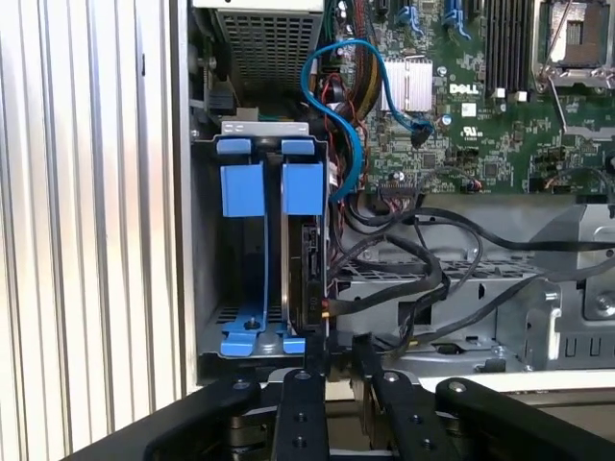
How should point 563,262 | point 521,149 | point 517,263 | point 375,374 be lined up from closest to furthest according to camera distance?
point 375,374, point 563,262, point 517,263, point 521,149

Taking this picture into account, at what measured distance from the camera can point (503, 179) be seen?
34.9 cm

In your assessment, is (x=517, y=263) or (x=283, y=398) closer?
(x=283, y=398)

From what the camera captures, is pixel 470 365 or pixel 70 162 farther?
pixel 70 162

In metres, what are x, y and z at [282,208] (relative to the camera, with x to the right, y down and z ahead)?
(-0.012, -0.014, 0.199)

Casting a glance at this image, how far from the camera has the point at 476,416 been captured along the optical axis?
0.333 ft

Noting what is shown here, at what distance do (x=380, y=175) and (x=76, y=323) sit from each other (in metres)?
0.301

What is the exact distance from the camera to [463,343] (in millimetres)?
264

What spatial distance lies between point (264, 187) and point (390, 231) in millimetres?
179

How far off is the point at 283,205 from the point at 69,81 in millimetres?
255

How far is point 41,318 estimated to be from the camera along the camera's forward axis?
333 millimetres

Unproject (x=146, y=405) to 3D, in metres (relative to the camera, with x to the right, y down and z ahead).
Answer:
(-0.148, 0.157, 0.348)

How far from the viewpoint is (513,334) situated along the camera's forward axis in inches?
9.79

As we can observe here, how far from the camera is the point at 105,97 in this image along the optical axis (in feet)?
1.066

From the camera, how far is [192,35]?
18.8 centimetres

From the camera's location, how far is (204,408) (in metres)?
0.102

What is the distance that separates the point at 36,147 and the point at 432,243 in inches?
14.23

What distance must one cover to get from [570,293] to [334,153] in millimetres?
199

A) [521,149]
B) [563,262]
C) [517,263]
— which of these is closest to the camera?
[563,262]

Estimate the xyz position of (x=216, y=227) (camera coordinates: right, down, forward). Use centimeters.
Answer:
(-6.1, -0.6, 25.6)

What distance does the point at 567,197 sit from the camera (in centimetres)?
36.4

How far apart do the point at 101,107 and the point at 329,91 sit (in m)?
0.197
